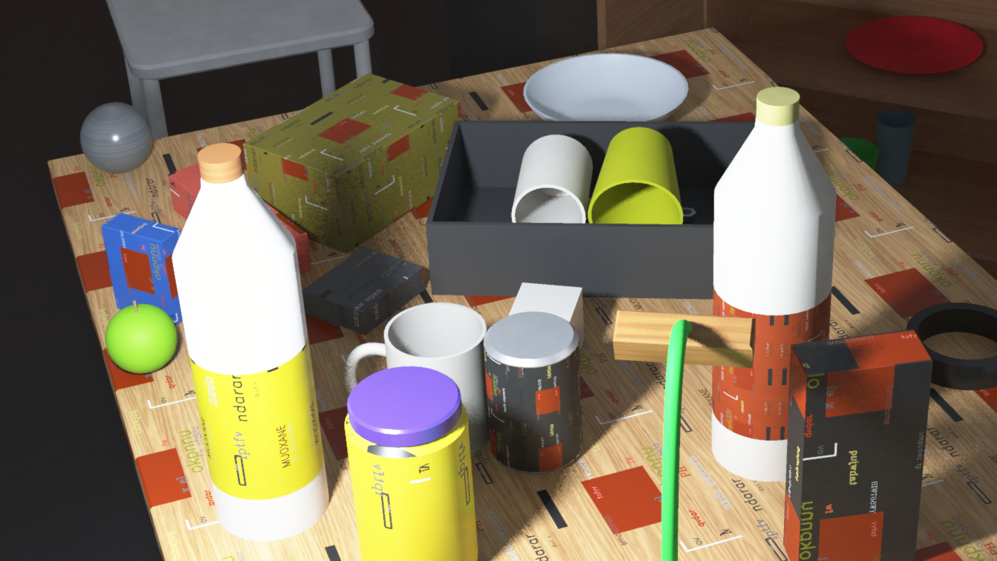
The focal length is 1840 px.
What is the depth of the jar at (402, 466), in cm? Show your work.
Actual size ≈ 8.4 cm
Edges: (350, 470), (470, 461)
Apparent size = √((470 - 350)² + (470 - 461)²) = 120 px
Distance from the camera = focal length × actual size / apparent size = 1840 × 8.4 / 120 = 128.8 cm
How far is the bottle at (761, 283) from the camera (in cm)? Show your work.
Actual size ≈ 8.6 cm
Edges: (713, 283), (831, 285)
Apparent size = √((831 - 713)² + (285 - 283)²) = 118 px
Distance from the camera = focal length × actual size / apparent size = 1840 × 8.6 / 118 = 134.1 cm
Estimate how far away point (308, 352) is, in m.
1.351
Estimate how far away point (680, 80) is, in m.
1.947
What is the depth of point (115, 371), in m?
1.599
